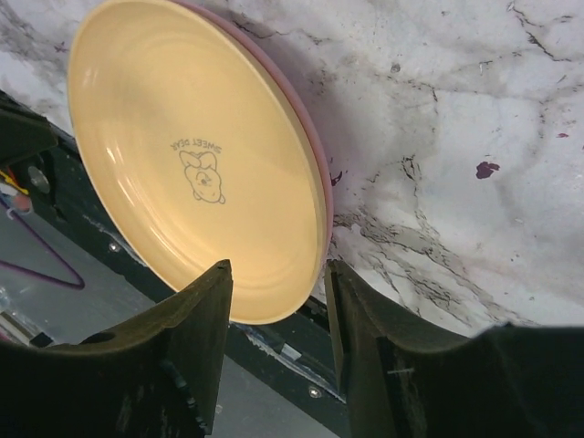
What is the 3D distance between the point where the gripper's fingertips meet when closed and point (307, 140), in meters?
0.055

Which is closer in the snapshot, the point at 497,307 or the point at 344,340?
the point at 344,340

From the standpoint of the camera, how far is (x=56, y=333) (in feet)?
2.136

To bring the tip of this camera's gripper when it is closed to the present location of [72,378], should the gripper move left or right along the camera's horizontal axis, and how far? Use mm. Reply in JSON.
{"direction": "left", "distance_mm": 24}

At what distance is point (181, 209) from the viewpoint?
26.0 cm

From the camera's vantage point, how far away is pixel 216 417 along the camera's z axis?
467 millimetres

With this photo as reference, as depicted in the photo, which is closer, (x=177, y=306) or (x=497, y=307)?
(x=177, y=306)

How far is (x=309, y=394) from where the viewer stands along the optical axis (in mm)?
323

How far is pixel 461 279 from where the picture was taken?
0.194 m

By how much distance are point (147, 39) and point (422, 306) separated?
216mm

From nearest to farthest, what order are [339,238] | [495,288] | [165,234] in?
[495,288] < [339,238] < [165,234]

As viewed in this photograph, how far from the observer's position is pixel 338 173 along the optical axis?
0.648 feet

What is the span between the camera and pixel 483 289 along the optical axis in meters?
0.190

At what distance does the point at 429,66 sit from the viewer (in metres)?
0.150

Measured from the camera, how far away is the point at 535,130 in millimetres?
143

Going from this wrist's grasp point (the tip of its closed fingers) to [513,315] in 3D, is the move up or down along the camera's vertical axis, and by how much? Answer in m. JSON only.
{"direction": "down", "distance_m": 0.030}

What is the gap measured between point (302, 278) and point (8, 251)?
560mm

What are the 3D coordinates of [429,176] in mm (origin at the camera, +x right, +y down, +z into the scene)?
(65, -22, 174)

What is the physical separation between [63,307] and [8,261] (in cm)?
12.1

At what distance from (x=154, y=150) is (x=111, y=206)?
0.218 ft

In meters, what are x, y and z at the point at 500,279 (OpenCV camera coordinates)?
(0.106, 0.030, 0.182)

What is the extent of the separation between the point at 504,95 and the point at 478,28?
28 millimetres

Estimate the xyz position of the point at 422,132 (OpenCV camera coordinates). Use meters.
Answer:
(0.059, -0.041, 0.165)

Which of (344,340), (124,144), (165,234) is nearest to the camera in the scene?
(344,340)

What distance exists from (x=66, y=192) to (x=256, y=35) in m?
0.286

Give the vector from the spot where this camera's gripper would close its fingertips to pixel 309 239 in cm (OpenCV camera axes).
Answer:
(1.4, -1.0, 4.9)

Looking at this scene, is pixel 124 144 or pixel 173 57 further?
pixel 124 144
